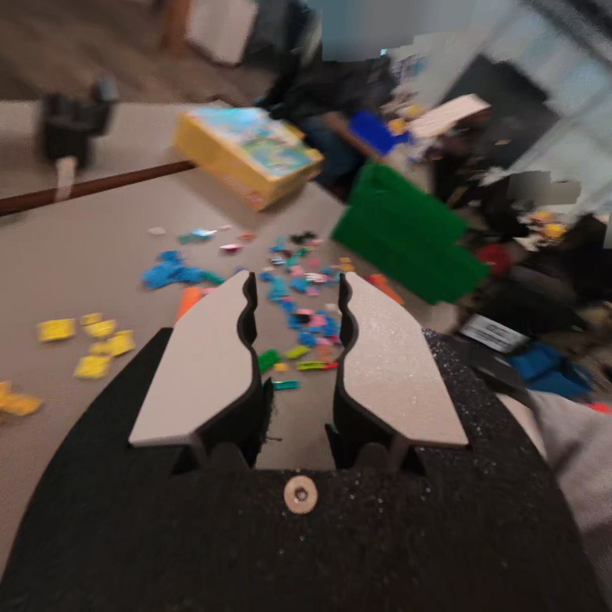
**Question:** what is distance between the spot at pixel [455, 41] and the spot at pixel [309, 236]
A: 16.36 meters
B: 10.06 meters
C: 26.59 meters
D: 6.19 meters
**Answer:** D

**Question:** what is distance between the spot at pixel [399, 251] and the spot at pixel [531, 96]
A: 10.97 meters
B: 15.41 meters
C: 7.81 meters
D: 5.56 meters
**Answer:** D

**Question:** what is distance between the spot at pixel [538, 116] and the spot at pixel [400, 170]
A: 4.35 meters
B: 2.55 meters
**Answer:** A

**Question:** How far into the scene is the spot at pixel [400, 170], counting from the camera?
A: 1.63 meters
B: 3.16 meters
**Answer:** A

